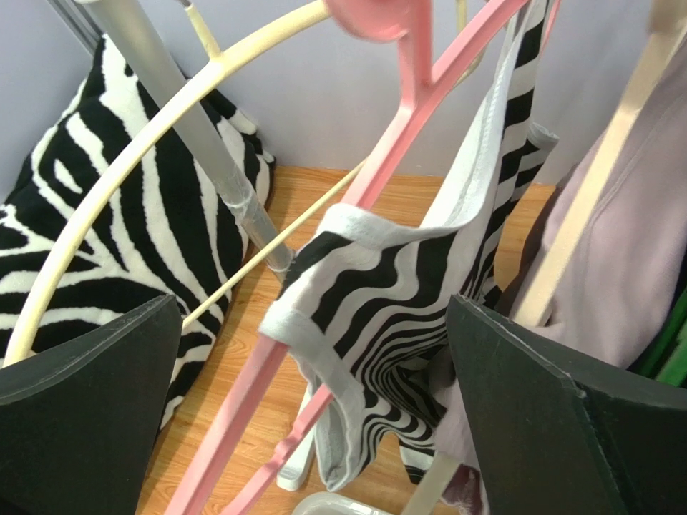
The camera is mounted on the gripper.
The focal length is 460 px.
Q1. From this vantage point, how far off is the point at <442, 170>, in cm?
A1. About 71.7 cm.

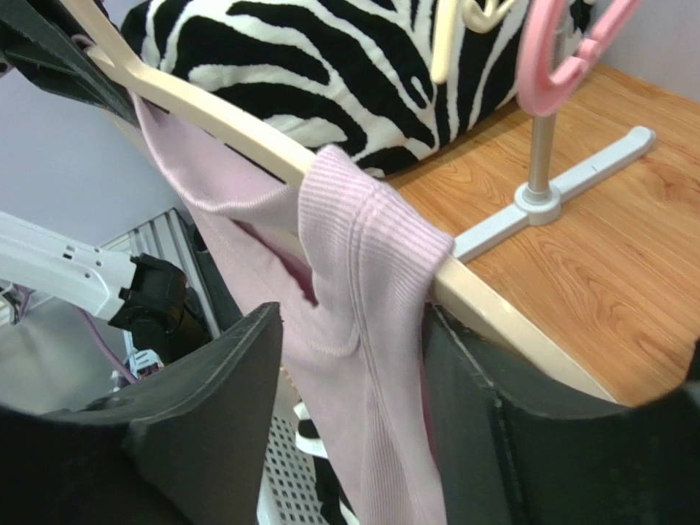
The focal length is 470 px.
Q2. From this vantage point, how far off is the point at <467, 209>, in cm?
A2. About 65.6 cm.

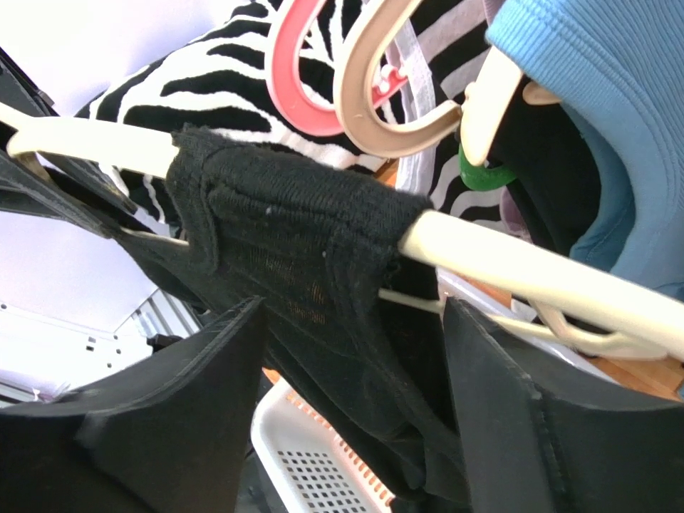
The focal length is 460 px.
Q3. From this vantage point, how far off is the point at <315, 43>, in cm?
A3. About 64.2 cm.

